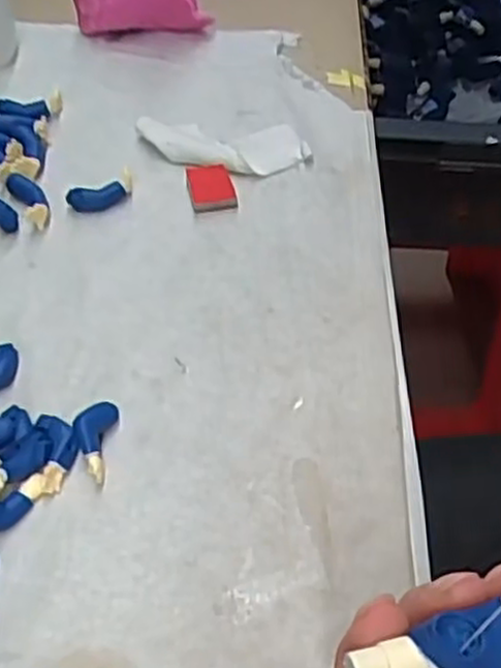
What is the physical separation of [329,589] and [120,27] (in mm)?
298

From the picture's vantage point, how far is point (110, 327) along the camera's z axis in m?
0.30

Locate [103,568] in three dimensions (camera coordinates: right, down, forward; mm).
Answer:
(-45, 73, 244)

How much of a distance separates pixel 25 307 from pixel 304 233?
0.374ft

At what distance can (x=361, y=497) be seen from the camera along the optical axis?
25.7 centimetres

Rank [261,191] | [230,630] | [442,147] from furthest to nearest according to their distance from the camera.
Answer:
[442,147] → [261,191] → [230,630]

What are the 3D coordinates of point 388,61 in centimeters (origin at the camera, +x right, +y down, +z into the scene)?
(13.2, -25.6, 78.1)

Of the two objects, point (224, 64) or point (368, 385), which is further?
point (224, 64)

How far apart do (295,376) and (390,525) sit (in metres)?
0.07

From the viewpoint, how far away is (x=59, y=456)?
264 millimetres

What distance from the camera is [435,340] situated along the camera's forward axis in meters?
1.21

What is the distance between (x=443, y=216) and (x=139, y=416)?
1.356 feet

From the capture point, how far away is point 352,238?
33.1 cm

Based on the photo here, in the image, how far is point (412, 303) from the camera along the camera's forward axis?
4.025 ft

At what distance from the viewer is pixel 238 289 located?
0.31 m

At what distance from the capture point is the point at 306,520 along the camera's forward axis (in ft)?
0.83

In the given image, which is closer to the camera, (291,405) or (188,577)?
(188,577)

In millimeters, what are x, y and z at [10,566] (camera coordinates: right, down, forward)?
(-74, 72, 246)

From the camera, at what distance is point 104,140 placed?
0.37 m

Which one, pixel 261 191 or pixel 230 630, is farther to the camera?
pixel 261 191

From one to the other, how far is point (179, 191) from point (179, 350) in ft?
0.28

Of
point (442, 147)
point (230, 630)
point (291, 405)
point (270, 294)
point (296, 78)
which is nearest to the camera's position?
point (230, 630)

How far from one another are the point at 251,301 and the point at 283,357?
2.9cm
